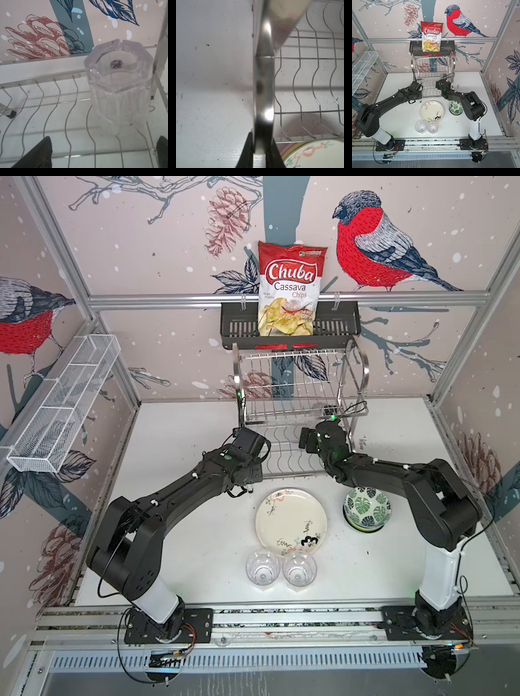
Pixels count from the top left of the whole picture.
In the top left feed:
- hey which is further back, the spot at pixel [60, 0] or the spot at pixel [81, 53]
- the spot at pixel [81, 53]
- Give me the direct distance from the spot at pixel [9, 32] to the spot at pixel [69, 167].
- 39.0 cm
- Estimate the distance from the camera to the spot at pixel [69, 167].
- 19.3 cm
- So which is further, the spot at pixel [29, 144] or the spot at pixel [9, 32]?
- the spot at pixel [9, 32]
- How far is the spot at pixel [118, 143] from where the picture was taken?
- 18.7 cm
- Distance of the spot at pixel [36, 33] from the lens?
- 36.8 cm
